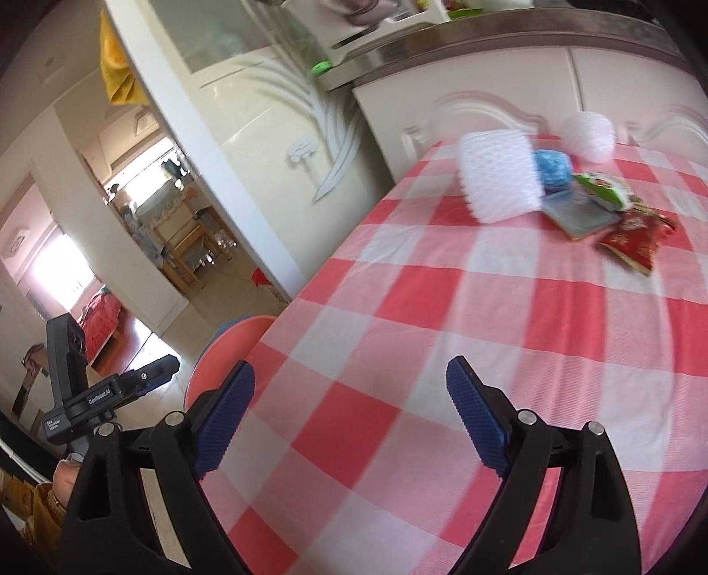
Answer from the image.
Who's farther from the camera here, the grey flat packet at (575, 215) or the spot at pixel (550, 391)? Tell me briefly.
It would be the grey flat packet at (575, 215).

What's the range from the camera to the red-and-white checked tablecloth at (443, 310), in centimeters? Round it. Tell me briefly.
Approximately 18 centimetres.

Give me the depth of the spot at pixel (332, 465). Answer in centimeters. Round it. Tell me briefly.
About 14 centimetres from the camera.

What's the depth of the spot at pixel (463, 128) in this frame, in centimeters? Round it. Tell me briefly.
The spot at pixel (463, 128) sits about 37 centimetres away.

